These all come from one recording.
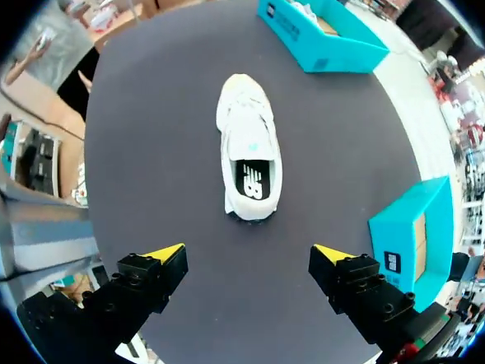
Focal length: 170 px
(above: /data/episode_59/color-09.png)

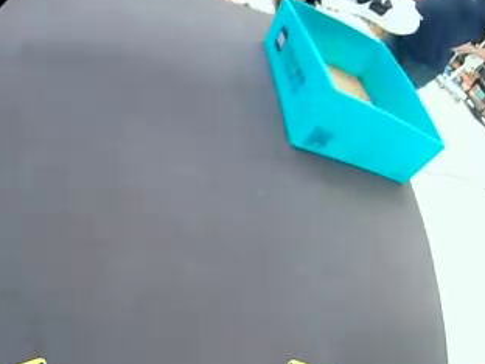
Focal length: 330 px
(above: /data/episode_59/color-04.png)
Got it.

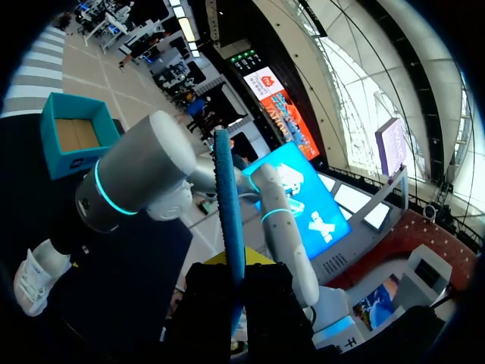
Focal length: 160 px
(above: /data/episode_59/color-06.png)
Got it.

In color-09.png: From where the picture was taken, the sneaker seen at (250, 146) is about 23.8 cm away.
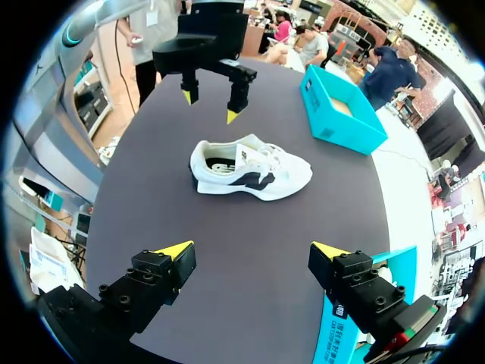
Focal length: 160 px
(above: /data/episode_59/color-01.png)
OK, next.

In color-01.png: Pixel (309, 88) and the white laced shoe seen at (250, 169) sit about 51.0 cm from each other.
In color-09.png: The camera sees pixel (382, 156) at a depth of 35.5 cm.
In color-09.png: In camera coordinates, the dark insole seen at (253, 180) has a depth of 25.0 cm.
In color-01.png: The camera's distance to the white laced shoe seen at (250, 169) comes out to 30.4 cm.
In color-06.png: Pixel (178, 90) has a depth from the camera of 584.7 cm.
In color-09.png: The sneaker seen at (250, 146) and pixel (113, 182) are 32.1 cm apart.
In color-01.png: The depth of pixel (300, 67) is 148.3 cm.
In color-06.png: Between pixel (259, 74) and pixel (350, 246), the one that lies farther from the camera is pixel (259, 74).
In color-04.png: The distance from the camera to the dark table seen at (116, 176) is 40.3 cm.
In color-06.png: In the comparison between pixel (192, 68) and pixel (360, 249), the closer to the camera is pixel (360, 249).
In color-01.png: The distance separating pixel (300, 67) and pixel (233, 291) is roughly 214.0 cm.
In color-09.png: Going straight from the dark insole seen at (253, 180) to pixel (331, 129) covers 25.1 cm.
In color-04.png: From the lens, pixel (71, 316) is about 28.5 cm away.
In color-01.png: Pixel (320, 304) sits 29.8 cm from the camera.
